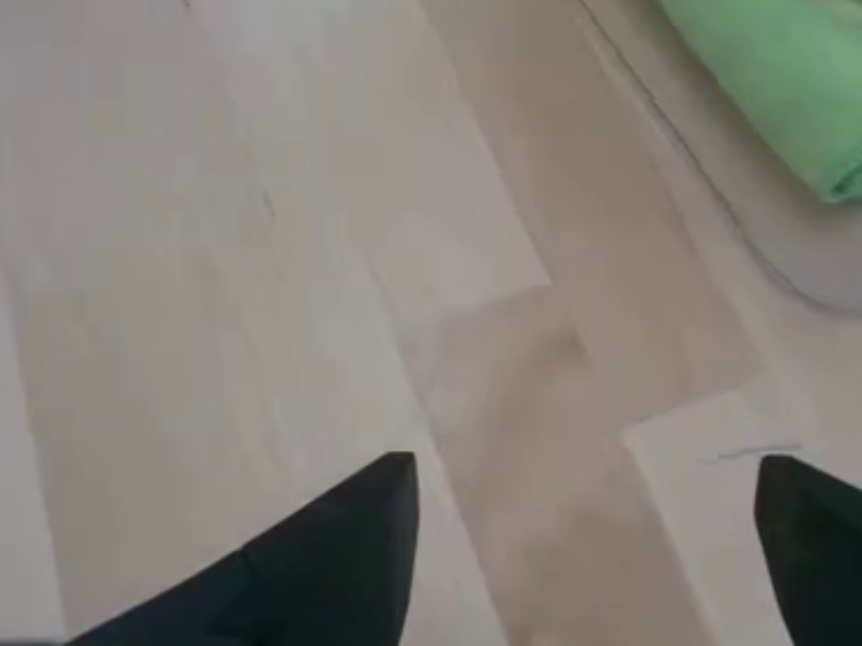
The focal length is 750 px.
side-to-side offset of the green towel at (858, 68) from fingertips
I need it in mm. Format: JSON Positive means right. Answer: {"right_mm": 87}
Measured only along the gripper's pointing direction, how far away from the fingertips is the green towel at (858, 68) (mm)? Format: JSON Answer: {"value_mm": 145}
For pointing straight at the green towel at (858, 68), is the needed shift up or down in the camera frame? Format: JSON Answer: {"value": "up"}
